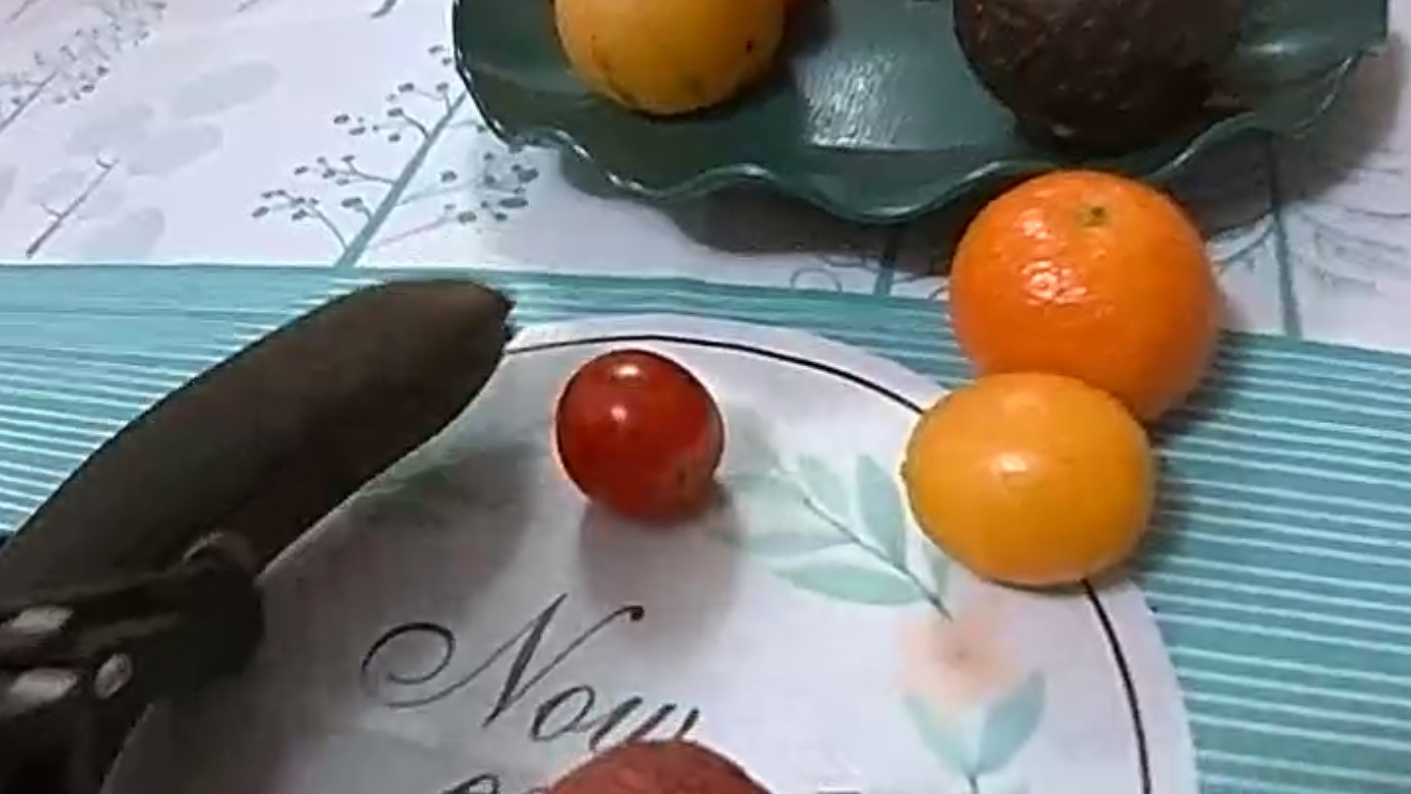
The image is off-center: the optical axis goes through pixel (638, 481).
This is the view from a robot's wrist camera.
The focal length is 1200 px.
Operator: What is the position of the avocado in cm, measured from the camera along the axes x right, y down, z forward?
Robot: (8.5, -9.6, 20.1)
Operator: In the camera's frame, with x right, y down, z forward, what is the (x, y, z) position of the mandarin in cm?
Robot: (6.6, -3.4, 17.2)
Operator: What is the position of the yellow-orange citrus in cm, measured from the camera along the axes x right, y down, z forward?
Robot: (5.3, -0.5, 16.1)
